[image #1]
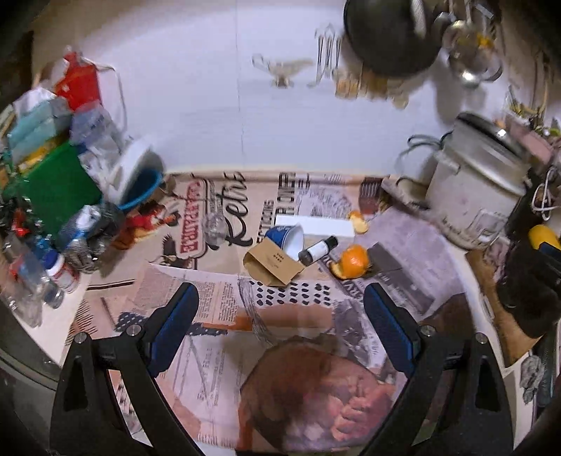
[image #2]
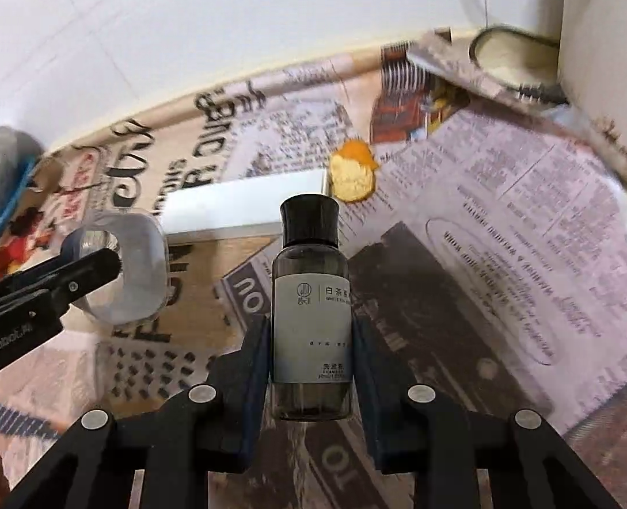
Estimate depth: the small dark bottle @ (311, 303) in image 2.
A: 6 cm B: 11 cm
B: 11 cm
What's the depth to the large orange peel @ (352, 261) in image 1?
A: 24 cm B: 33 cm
B: 33 cm
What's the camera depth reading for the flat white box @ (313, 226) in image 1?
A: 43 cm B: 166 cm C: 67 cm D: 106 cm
A: 43 cm
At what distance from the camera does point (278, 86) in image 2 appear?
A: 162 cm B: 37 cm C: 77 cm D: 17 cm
B: 37 cm
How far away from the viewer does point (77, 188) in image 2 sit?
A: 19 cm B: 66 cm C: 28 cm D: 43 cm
D: 43 cm
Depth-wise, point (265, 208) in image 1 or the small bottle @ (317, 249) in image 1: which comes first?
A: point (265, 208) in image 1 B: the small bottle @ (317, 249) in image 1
B: the small bottle @ (317, 249) in image 1
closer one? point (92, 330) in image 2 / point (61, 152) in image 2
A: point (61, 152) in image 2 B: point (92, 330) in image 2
B: point (92, 330) in image 2
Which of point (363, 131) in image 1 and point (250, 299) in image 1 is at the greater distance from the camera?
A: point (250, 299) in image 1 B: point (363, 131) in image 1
B: point (363, 131) in image 1
